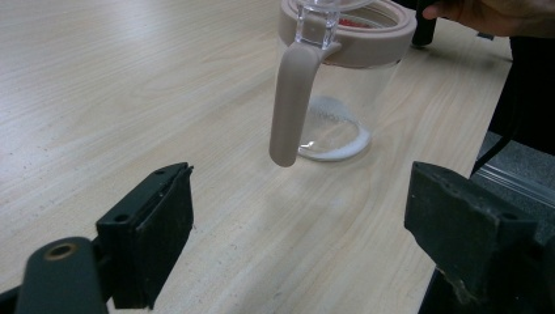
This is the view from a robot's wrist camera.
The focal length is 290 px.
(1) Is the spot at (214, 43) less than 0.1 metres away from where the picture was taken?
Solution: No
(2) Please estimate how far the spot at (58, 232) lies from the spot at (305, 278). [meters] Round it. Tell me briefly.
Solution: About 0.13 metres.
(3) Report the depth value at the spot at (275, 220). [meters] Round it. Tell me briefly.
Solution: Maybe 0.17 metres.
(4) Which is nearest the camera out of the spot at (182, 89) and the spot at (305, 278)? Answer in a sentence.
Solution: The spot at (305, 278) is closest.
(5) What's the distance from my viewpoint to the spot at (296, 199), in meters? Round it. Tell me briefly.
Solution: Somewhere near 0.18 metres.
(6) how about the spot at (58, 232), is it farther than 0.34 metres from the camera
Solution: No
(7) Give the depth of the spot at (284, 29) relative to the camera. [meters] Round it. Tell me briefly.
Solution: Approximately 0.16 metres.
